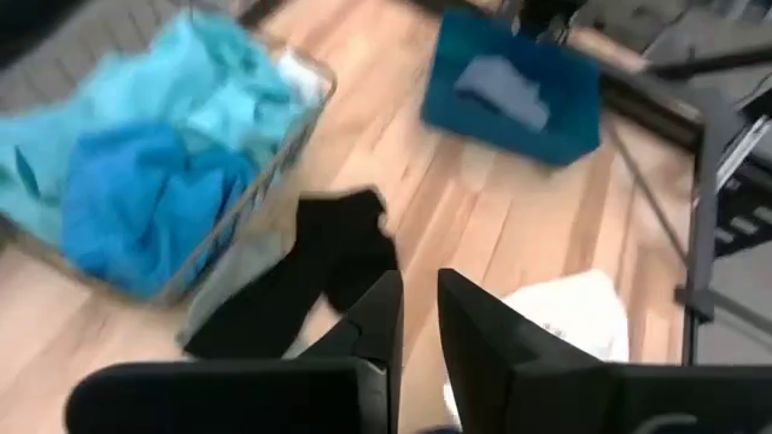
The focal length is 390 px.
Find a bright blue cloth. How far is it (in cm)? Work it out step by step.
Location: (151, 193)
Edge pixels: (107, 280), (178, 134)
Apparent size = sqrt((178 - 107)**2 + (280 - 134)**2) = 162 px
Real size ~ 13.5 cm
Depth = focal length * real size / apparent size = 390 * 13.5 / 162 = 32.5 cm
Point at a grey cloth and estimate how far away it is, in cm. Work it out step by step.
Location: (253, 254)
Edge pixels: (188, 312), (278, 233)
Apparent size = sqrt((278 - 188)**2 + (312 - 233)**2) = 120 px
Real size ~ 12.3 cm
Depth = focal length * real size / apparent size = 390 * 12.3 / 120 = 40.0 cm
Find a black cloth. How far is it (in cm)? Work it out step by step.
Location: (341, 254)
Edge pixels: (196, 356), (382, 207)
Apparent size = sqrt((382 - 196)**2 + (356 - 207)**2) = 238 px
Real size ~ 25.7 cm
Depth = focal length * real size / apparent size = 390 * 25.7 / 238 = 42.1 cm
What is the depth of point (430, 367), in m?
0.417
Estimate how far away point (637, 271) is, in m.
0.538
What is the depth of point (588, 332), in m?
0.468
